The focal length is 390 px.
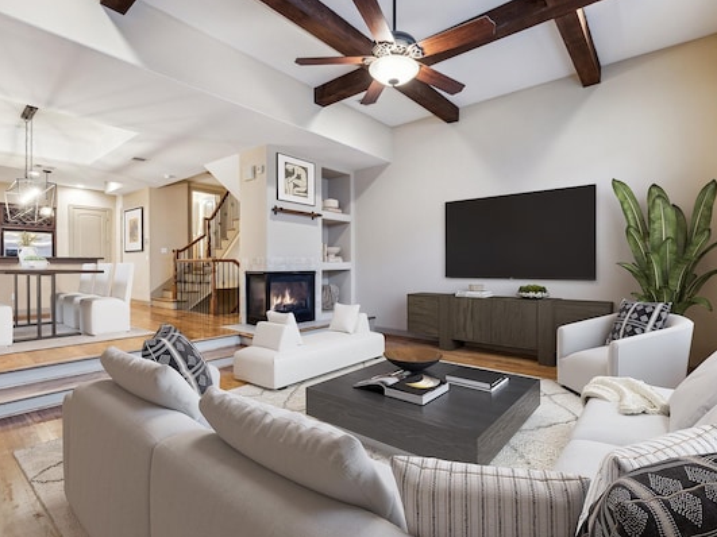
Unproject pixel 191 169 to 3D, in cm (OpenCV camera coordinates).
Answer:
(-297, -175, 698)

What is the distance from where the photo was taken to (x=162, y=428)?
4.29 feet

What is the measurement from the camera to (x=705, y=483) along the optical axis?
1.86ft

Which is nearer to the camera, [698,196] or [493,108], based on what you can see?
[698,196]

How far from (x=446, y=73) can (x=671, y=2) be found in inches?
84.3

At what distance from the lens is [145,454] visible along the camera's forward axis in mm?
1247

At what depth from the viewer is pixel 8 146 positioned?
585 cm

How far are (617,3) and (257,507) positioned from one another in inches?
186

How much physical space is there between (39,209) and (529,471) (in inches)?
378

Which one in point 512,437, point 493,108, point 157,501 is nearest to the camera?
point 157,501

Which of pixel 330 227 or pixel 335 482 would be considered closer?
pixel 335 482

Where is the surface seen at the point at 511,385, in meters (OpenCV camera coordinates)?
(1.07, 0.82, 2.73)

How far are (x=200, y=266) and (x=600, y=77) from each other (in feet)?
23.2

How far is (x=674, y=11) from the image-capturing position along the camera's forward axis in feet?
11.9

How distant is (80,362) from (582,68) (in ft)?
19.4

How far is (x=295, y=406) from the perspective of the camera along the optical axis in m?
3.08

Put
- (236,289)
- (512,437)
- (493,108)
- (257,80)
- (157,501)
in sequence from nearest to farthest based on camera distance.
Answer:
1. (157,501)
2. (512,437)
3. (257,80)
4. (493,108)
5. (236,289)

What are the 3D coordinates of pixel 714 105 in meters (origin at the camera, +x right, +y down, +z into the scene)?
(3.58, -1.63, 3.94)

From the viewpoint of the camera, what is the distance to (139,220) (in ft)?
27.5

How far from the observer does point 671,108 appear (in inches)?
164

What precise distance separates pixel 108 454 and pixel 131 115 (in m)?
4.24

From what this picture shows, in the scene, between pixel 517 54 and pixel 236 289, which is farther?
pixel 236 289

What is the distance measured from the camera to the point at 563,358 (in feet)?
11.5
